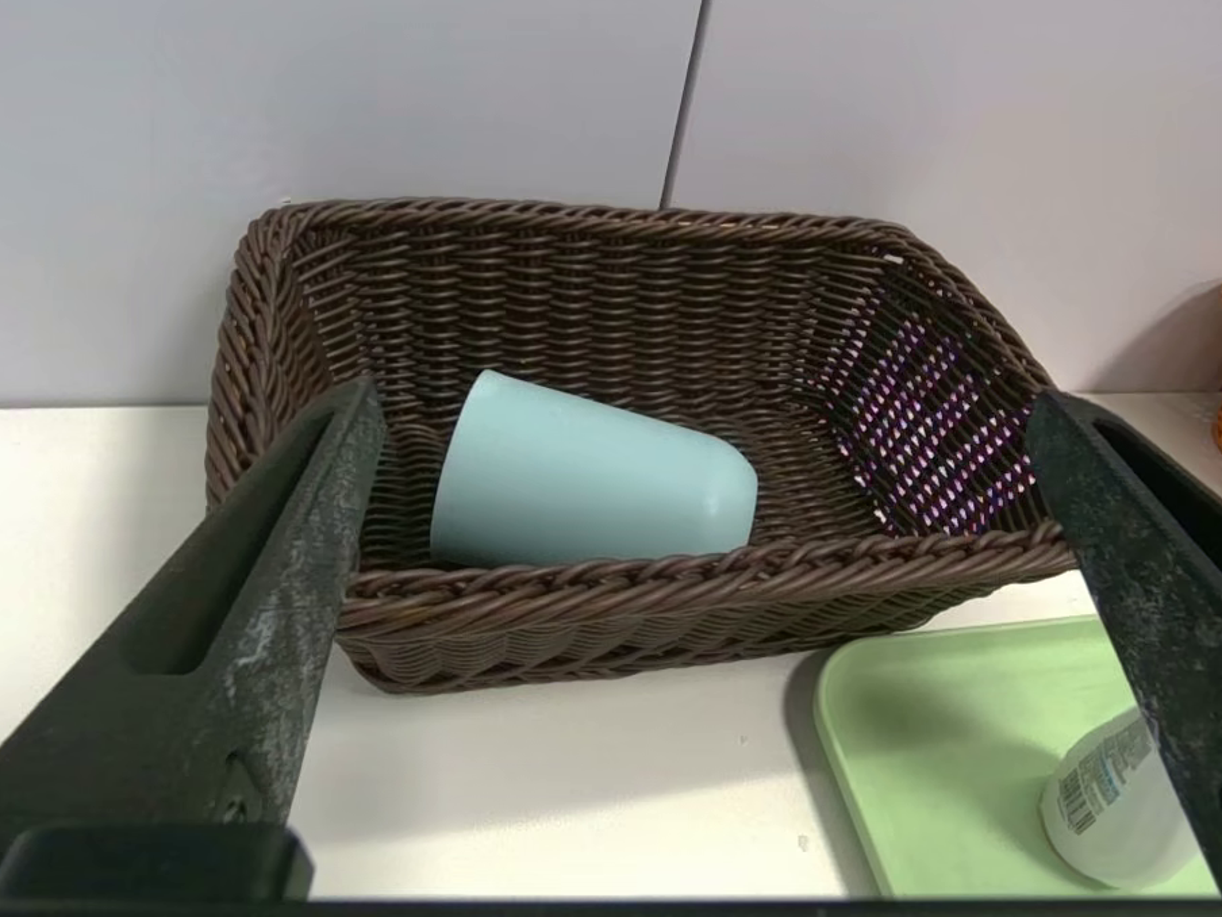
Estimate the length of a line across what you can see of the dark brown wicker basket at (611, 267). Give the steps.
Actual size ≈ 18.9 cm
Opposite edges: (629, 209), (644, 672)
Size in the image = √((644 − 629)² + (672 − 209)²) = 463 px
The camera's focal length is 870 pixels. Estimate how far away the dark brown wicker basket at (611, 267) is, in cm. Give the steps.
Distance from the camera = focal length × actual size / size in the image = 870 × 18.9 / 463 = 35.5 cm
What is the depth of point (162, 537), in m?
0.340
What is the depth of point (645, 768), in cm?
30.0
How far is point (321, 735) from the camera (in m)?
0.290
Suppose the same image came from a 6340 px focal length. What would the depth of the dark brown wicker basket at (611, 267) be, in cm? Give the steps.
Distance from the camera = focal length × actual size / size in the image = 6340 × 18.9 / 463 = 258.8 cm
